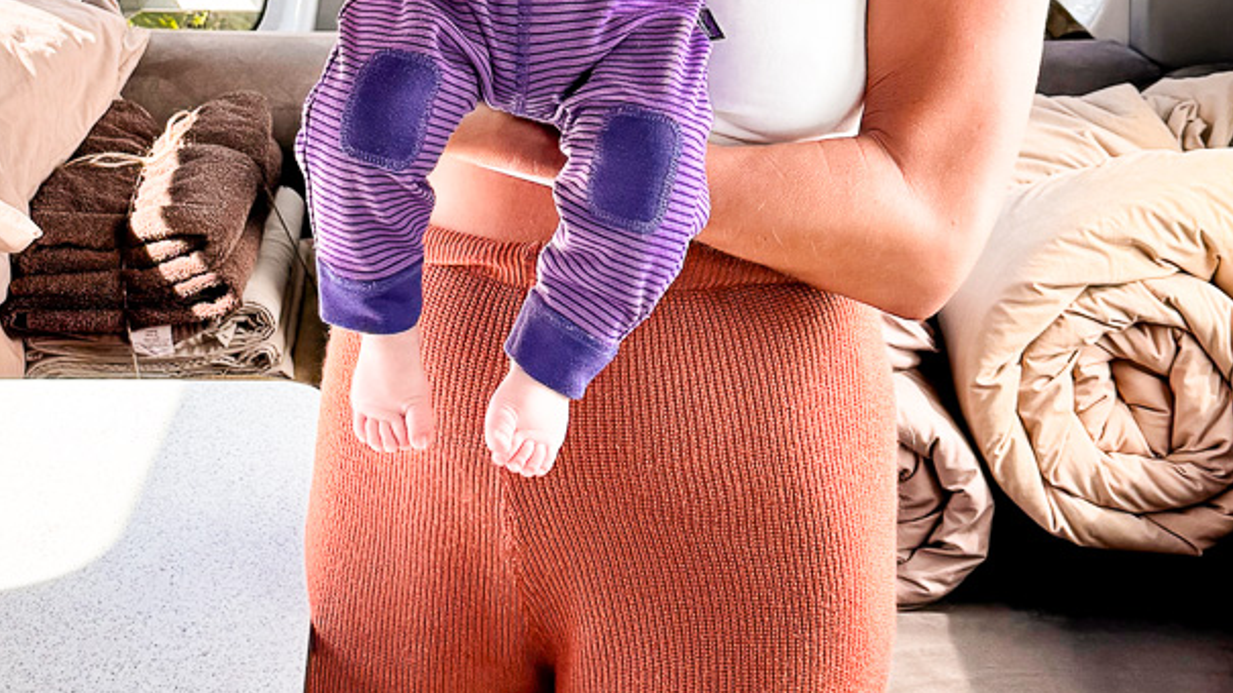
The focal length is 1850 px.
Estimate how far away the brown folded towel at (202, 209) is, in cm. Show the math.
Opposite edges: (232, 93), (167, 321)
Physical size ≈ 35.6 cm
Size in pixels = √((232 - 167)² + (321 - 93)²) = 237 px
Depth = focal length × physical size / size in pixels = 1850 × 35.6 / 237 = 277.9 cm
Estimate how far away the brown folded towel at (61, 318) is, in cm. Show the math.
Opposite edges: (0, 317), (125, 323)
Physical size ≈ 19.1 cm
Size in pixels = √((125 - 0)² + (323 - 317)²) = 125 px
Depth = focal length × physical size / size in pixels = 1850 × 19.1 / 125 = 282.7 cm
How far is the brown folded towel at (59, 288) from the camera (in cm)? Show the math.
Opposite edges: (9, 290), (124, 290)
Physical size ≈ 17.3 cm
Size in pixels = 124 - 9 = 115 px
Depth = focal length × physical size / size in pixels = 1850 × 17.3 / 115 = 278.3 cm
